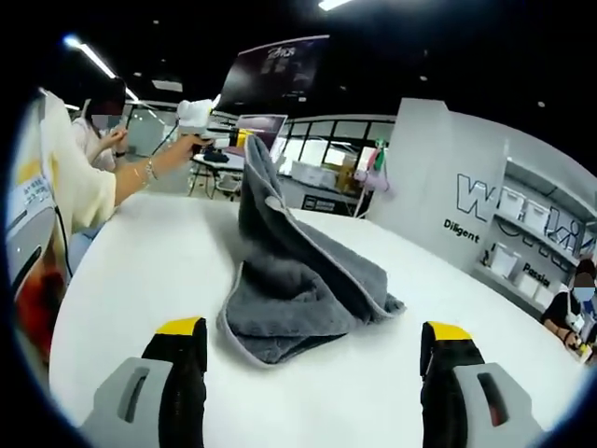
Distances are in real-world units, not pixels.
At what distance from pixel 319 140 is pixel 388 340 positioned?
5280 mm

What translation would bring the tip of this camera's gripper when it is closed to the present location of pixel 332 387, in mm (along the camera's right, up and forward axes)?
(9, -86, 12)

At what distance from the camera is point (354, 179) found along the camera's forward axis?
2.863 meters

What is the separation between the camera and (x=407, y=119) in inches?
91.50

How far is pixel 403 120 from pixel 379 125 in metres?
1.231

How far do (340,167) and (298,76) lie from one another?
2.479 meters

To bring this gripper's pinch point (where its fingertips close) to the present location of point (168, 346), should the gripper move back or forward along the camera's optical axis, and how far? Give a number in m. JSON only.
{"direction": "back", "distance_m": 0.063}

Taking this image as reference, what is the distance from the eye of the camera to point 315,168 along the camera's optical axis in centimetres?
235.9

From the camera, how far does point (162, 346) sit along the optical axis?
0.063m

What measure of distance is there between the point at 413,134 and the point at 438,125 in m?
0.431

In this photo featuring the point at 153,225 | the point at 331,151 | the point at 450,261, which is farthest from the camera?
the point at 331,151

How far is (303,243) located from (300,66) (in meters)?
0.744

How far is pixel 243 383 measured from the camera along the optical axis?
121 mm

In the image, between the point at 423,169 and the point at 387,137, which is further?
the point at 387,137

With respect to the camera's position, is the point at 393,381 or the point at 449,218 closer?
the point at 393,381

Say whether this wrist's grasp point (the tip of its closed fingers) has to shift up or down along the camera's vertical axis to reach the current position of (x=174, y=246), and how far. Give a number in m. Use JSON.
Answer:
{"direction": "up", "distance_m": 0.032}

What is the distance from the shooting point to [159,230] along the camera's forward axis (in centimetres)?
30.1

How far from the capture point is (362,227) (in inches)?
35.98

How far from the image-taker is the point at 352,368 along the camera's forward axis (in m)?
0.166

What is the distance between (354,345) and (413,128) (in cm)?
303.1

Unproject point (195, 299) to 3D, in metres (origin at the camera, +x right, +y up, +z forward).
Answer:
(-0.135, -0.077, 0.194)

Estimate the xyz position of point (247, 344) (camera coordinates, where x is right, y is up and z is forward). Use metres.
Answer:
(-0.058, -0.104, 0.156)

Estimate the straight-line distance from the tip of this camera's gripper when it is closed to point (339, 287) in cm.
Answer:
10.3

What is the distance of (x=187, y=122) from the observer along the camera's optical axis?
307 millimetres

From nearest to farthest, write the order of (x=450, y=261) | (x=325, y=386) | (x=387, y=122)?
(x=325, y=386)
(x=450, y=261)
(x=387, y=122)

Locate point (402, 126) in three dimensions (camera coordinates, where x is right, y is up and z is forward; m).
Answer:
(1.364, 1.585, 2.389)

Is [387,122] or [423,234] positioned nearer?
[423,234]
